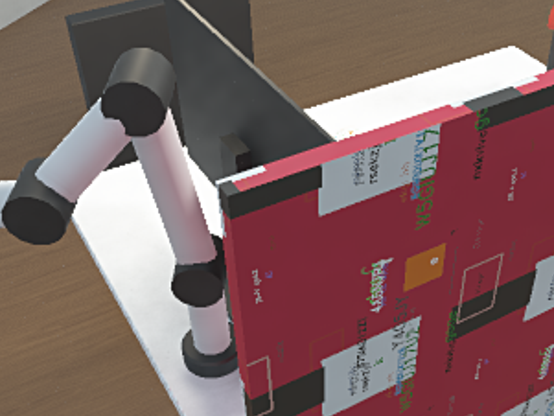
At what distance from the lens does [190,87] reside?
1.330m

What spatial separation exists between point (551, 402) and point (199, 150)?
0.724m

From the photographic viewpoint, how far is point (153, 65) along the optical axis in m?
0.934

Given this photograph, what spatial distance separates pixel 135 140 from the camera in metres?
0.964

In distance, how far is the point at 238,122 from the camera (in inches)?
46.54

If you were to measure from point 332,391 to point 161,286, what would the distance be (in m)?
0.658

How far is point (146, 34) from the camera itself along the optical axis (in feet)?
8.510

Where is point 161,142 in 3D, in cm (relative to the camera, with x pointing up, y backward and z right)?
(7.6, -96.0, -13.6)

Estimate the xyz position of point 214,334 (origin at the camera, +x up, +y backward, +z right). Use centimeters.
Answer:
(-18.5, -116.3, -9.1)

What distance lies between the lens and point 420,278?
0.722m

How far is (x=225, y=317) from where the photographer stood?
3.822 feet

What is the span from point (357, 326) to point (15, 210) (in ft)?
1.443

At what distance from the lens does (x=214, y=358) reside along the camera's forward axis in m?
1.183

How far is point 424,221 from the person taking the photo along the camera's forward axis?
67.8 cm

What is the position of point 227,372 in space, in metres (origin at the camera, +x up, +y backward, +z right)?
(-0.249, -1.193, -0.075)
